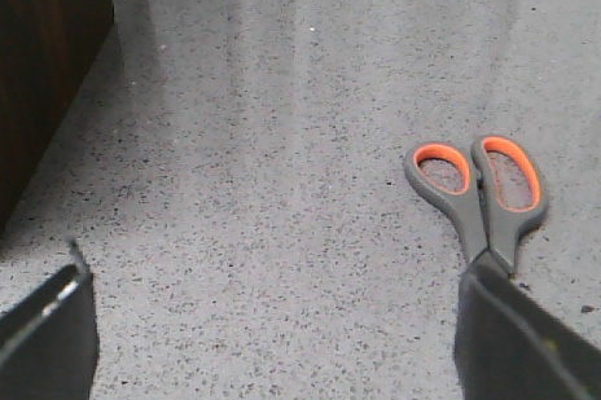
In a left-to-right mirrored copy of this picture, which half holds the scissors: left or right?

Left

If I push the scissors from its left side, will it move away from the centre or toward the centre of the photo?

Away from the centre

